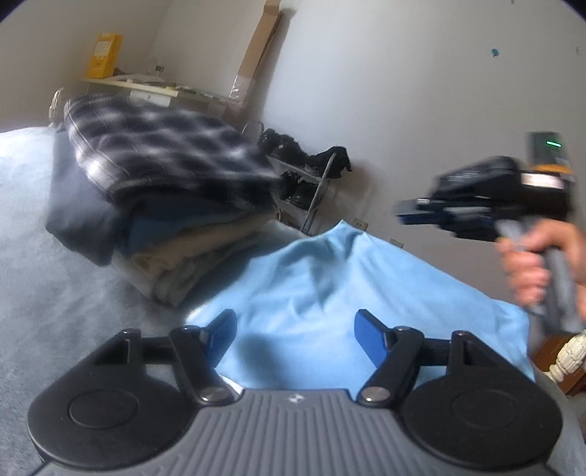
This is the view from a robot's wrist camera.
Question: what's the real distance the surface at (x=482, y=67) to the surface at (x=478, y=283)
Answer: It comes to 1240 mm.

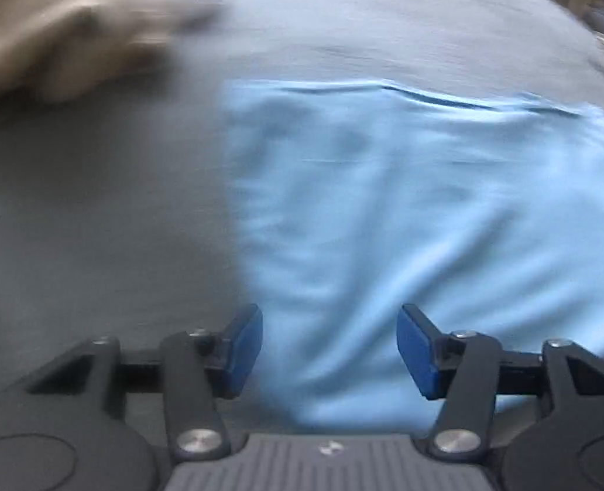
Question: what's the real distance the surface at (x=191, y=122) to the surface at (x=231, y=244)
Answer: It comes to 112 mm.

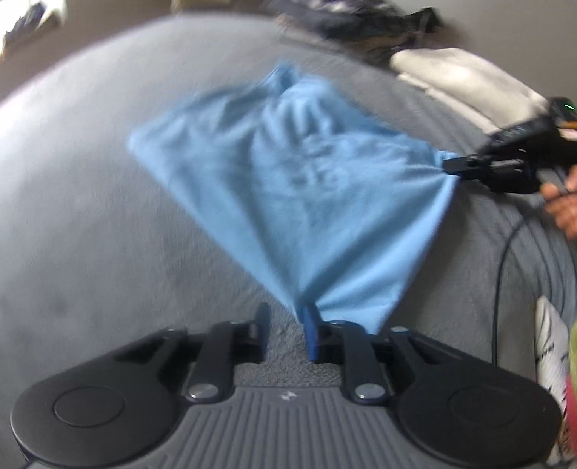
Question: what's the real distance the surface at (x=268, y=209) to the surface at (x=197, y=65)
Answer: It comes to 395 mm.

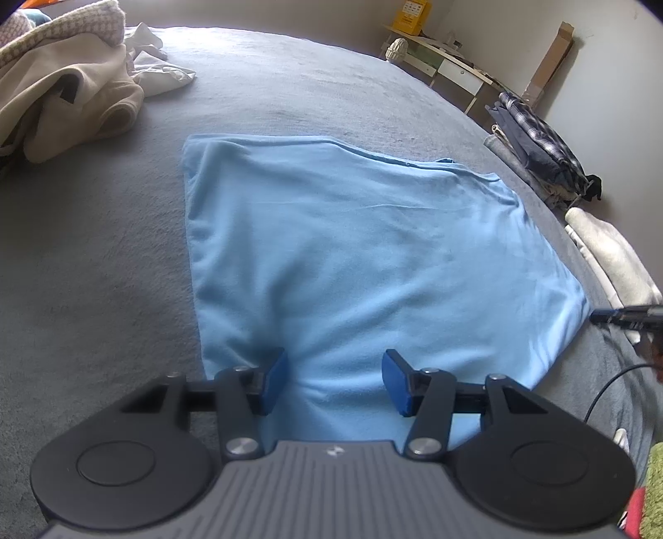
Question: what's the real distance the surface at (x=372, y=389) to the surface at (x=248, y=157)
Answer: It comes to 200 mm.

